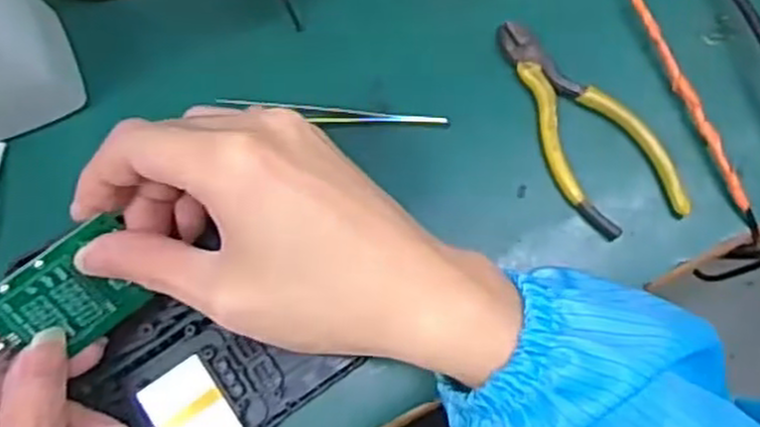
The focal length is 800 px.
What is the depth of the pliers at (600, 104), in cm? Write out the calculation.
Edge pixels: (504, 23), (686, 216)
Physical size across the line of sight ≈ 12.4 cm
Apparent size = √((686 − 504)² + (216 − 23)²) = 265 px
Distance from the camera = focal length × physical size / apparent size = 800 × 12.4 / 265 = 37.4 cm
